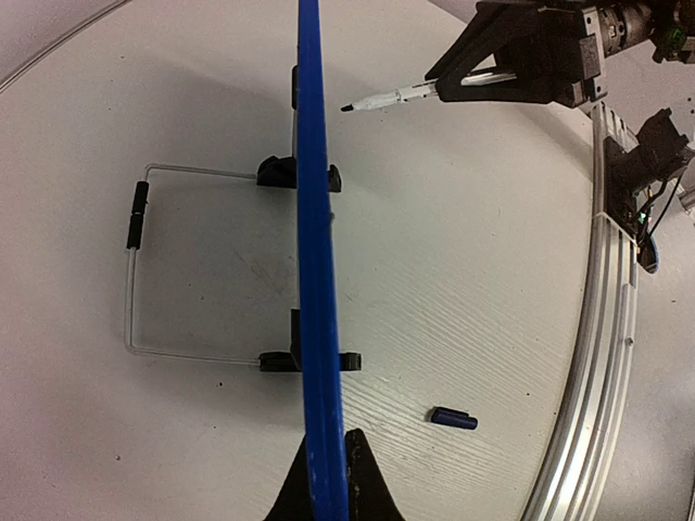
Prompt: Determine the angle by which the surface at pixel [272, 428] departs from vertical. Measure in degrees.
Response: 90 degrees

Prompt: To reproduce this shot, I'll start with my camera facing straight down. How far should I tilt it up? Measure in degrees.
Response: 27 degrees

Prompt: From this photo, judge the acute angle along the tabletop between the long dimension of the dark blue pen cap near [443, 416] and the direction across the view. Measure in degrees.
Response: 14 degrees

